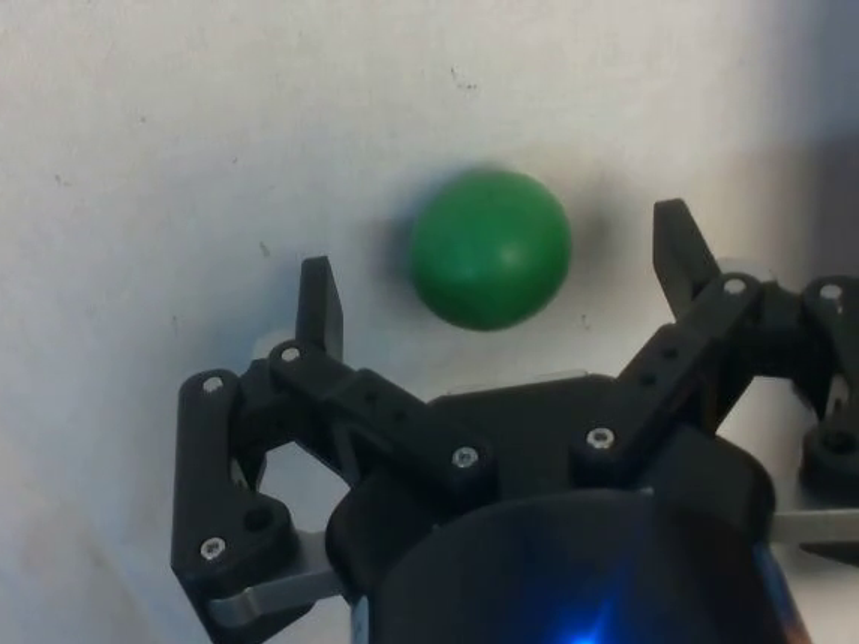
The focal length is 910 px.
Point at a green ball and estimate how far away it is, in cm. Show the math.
Pixel: (490, 247)
Edge pixels: (407, 249), (570, 249)
Size in pixels = 570 - 407 = 163 px
Real size: about 4.3 cm
Depth = focal length * real size / size in pixels = 910 * 4.3 / 163 = 24.0 cm
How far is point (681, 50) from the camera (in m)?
0.238
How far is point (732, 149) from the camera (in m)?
0.258
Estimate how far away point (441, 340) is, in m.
0.292
